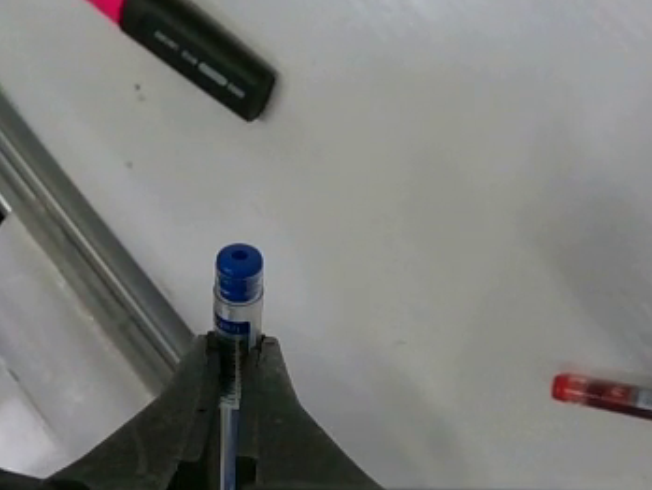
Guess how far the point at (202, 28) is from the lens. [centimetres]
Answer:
29.0
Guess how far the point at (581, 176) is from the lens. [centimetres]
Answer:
23.7
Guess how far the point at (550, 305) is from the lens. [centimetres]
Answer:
26.0
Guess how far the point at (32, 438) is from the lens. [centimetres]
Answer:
55.5
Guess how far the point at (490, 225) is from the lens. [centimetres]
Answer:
26.2
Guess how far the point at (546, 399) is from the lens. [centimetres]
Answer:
27.6
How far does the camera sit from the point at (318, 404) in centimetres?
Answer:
34.9
